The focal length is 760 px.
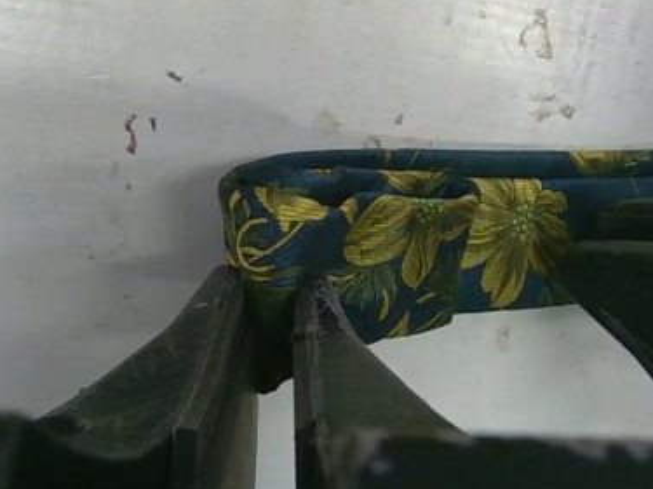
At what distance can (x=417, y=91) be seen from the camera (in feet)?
0.643

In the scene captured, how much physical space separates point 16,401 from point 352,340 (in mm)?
101

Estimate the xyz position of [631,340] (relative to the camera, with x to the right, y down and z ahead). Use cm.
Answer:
(7.5, 2.3, 18.9)

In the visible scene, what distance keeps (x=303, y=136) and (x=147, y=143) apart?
0.128ft

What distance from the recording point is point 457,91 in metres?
0.201

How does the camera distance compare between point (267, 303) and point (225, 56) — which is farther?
point (225, 56)

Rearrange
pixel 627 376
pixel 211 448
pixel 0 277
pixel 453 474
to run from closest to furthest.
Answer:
pixel 453 474 < pixel 211 448 < pixel 0 277 < pixel 627 376

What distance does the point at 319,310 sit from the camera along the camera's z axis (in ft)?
0.384

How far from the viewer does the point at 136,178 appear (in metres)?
0.170

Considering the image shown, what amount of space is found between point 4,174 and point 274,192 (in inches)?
2.48

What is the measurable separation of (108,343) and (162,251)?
25 millimetres

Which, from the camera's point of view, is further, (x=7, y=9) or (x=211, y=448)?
(x=7, y=9)

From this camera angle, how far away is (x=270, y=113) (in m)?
0.180

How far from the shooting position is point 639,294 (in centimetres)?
18.3

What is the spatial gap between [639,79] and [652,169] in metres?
0.028

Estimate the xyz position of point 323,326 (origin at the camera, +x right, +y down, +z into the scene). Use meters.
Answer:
(-0.001, 0.012, 0.110)

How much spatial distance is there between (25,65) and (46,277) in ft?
0.153

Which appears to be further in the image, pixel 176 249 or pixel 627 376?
pixel 627 376

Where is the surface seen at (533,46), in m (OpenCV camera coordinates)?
(0.058, -0.055, 0.209)

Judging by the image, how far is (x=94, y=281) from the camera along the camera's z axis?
171 mm

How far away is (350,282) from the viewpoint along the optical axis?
15.4 cm

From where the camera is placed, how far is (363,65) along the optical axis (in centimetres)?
18.7

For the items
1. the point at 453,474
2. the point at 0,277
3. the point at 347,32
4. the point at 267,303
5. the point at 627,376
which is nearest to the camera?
the point at 453,474
